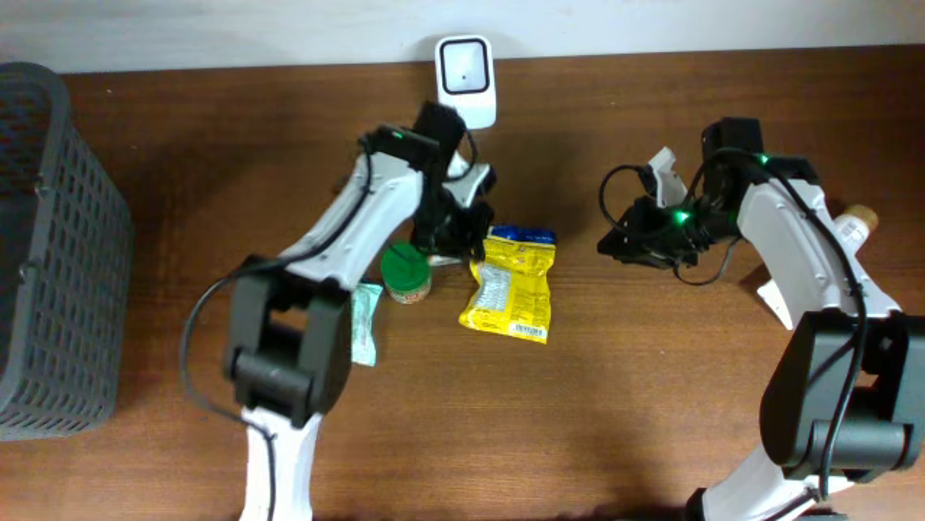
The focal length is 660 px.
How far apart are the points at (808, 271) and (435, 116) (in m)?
0.406
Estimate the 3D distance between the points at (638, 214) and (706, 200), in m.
0.086
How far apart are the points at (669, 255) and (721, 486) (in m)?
0.258
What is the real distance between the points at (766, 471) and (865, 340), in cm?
14.5
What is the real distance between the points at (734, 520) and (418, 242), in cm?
45.8
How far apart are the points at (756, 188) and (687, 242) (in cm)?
15.2
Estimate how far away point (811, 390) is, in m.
0.463
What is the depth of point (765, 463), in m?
0.561
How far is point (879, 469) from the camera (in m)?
0.486
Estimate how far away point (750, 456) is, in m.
0.598
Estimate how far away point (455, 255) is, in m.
0.813
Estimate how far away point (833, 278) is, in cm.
50.1
